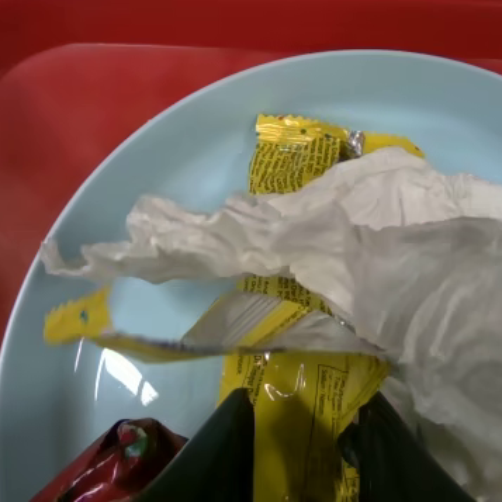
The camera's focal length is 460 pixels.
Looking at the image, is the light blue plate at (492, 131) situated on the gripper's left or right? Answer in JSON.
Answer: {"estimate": "right"}
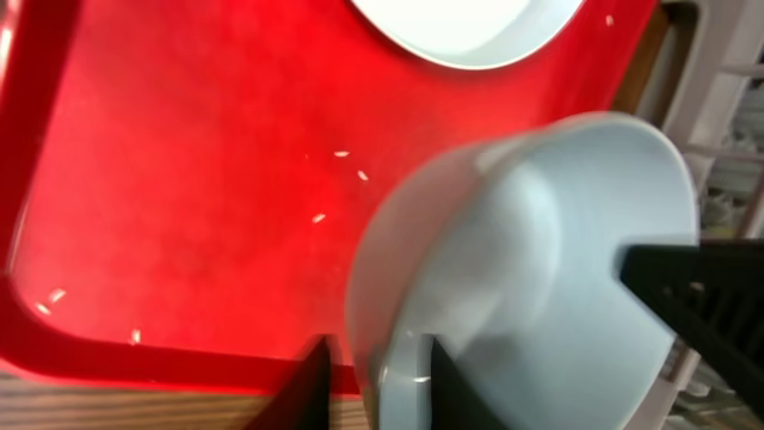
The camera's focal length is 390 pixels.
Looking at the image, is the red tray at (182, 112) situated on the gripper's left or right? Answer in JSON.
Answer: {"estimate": "left"}
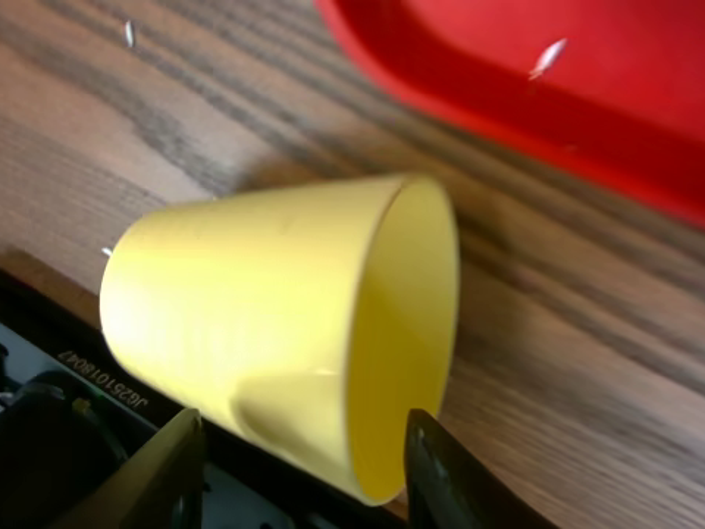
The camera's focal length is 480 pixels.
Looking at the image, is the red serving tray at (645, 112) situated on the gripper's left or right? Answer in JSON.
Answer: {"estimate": "right"}
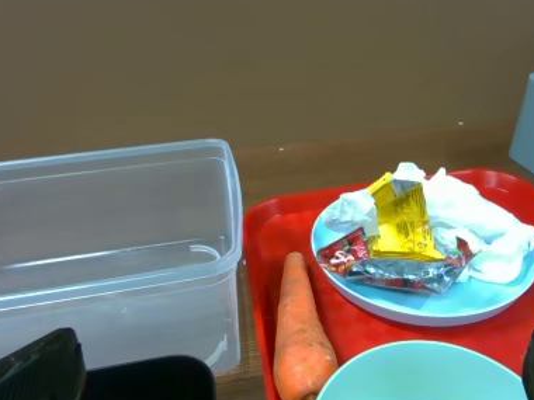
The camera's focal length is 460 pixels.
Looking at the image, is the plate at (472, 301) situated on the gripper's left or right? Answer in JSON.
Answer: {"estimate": "right"}
